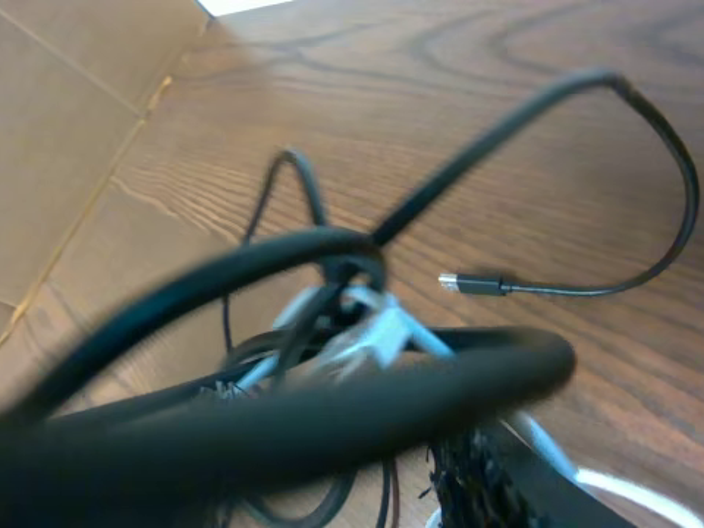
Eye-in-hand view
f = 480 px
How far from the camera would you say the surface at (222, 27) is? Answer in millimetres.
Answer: Approximately 772 mm.
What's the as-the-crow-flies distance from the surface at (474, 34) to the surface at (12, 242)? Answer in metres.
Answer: Approximately 0.724 m.
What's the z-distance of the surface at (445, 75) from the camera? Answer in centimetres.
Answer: Approximately 42.2 cm.
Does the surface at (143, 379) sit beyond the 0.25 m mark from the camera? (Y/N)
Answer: Y.
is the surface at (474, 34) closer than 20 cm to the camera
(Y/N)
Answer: N.
